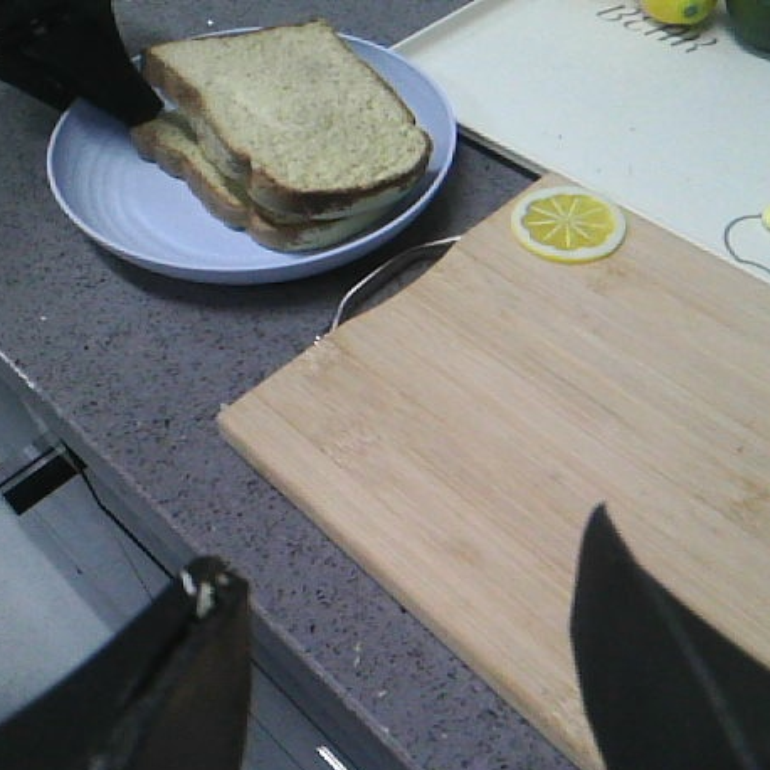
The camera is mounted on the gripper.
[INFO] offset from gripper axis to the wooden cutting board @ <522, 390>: right 5 cm and down 6 cm
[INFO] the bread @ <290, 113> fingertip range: 36 cm
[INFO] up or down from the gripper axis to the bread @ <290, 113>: up
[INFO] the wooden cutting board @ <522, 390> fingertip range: 26 cm
